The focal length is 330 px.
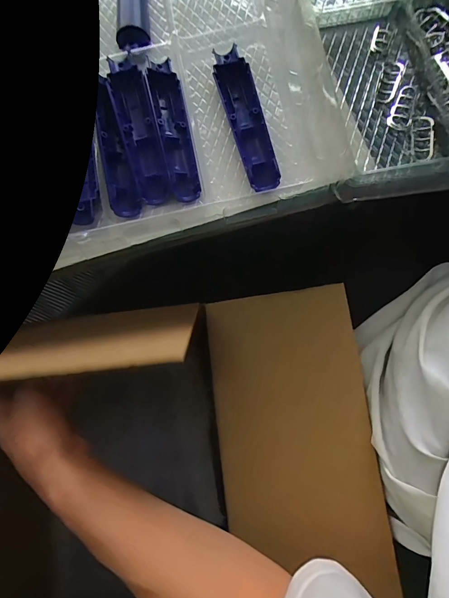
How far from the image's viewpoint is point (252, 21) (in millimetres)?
376

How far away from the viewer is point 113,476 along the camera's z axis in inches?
12.69

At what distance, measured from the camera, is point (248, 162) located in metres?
0.336

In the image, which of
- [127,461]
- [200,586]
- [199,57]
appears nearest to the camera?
[200,586]

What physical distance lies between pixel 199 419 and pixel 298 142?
0.527 m

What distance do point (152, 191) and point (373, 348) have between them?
0.982 feet

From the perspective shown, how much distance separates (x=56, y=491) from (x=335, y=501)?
340 mm

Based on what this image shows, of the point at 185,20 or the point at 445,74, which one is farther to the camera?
the point at 185,20

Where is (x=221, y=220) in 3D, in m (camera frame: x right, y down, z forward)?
(-0.003, -0.080, 0.336)

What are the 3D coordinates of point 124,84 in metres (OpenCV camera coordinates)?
(-0.109, -0.233, 0.360)

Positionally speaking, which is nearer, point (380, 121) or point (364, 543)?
point (380, 121)

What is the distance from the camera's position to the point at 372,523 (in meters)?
0.410

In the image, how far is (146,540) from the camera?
0.294m

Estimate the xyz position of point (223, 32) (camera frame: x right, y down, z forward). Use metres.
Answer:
(-0.001, -0.312, 0.387)

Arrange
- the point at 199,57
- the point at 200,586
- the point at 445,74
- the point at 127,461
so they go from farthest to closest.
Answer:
the point at 127,461 > the point at 199,57 > the point at 445,74 > the point at 200,586

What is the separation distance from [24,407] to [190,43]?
436 mm

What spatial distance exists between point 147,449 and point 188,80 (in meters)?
0.596

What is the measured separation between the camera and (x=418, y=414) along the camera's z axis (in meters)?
0.303

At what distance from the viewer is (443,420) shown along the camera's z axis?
28.8cm

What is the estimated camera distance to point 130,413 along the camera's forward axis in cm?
64.2

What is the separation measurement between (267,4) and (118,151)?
234mm

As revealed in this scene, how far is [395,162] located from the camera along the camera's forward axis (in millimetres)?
337

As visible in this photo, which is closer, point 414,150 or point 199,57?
point 414,150
